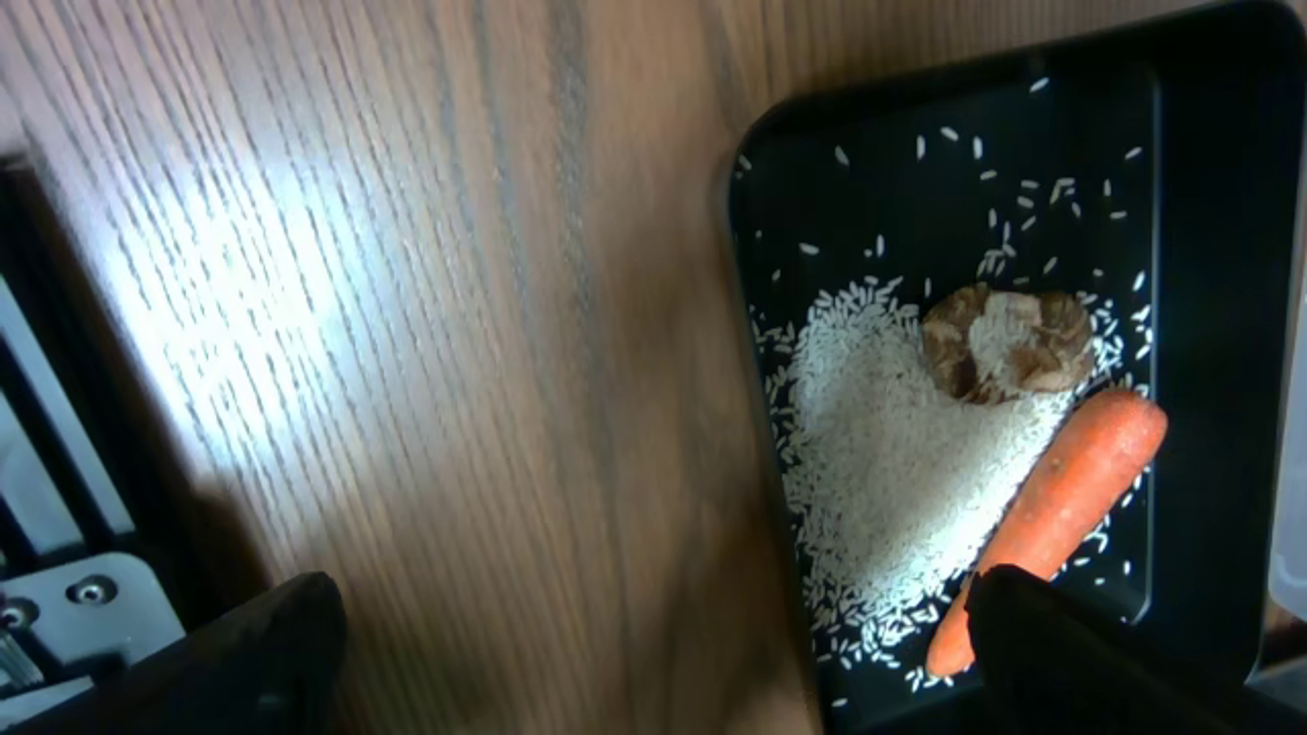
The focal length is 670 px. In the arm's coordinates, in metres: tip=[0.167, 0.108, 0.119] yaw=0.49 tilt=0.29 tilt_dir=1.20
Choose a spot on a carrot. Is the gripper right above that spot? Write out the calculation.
Carrot: at (1105, 446)
Going straight down, the gripper lands at: (566, 366)
Offset right in the image ≈ 0.191 m
Offset up in the image ≈ -0.031 m
Image right, in the arm's axes = (cos(yaw), sin(yaw)) = (cos(0.49), sin(0.49)) = (0.882, 0.471)
Image up, in the arm's axes = (-sin(yaw), cos(yaw)) = (-0.471, 0.882)
Move = offset right × image right + offset up × image up = 0.191 × (0.882, 0.471) + (-0.031) × (-0.471, 0.882) = (0.183, 0.063) m
Target = tip + move = (0.167, 0.108) + (0.183, 0.063) = (0.350, 0.171) m
Length of the move = √(0.183² + 0.063²) = 0.194 m
Lined up (within 0.02 m)? 0.194 ≥ 0.02, so no
